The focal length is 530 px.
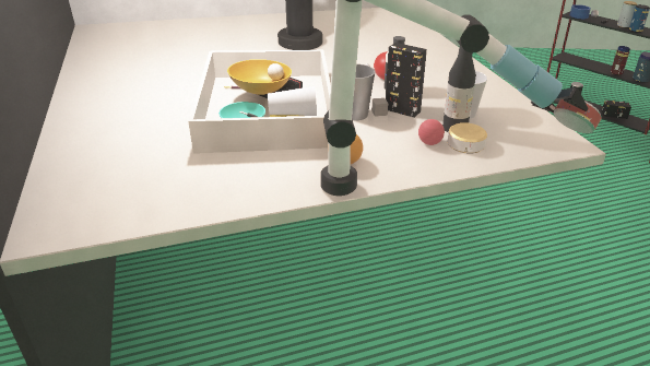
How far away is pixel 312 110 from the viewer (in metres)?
1.183

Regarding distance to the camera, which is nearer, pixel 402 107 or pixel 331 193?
pixel 331 193

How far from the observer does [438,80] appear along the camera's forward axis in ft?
4.799

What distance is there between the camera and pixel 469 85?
113.6cm

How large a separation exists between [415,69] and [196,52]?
28.91 inches

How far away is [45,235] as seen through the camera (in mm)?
925

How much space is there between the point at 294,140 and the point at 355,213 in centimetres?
99.8

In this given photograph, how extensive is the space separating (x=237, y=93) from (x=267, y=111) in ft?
0.439

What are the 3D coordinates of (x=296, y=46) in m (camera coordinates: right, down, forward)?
(-0.086, -0.422, 1.636)

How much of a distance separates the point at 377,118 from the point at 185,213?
20.52 inches

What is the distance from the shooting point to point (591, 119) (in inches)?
37.33

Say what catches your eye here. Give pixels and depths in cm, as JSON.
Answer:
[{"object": "cup", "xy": [293, 102], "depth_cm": 117.4}, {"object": "can", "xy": [467, 138], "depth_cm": 111.7}, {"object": "ball", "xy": [430, 131], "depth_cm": 112.4}]

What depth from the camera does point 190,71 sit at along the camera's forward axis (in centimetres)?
150.2

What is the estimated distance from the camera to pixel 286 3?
1.614 m

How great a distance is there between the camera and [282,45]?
5.445 ft

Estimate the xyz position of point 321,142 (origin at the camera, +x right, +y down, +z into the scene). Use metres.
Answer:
(-0.006, -0.088, 1.145)
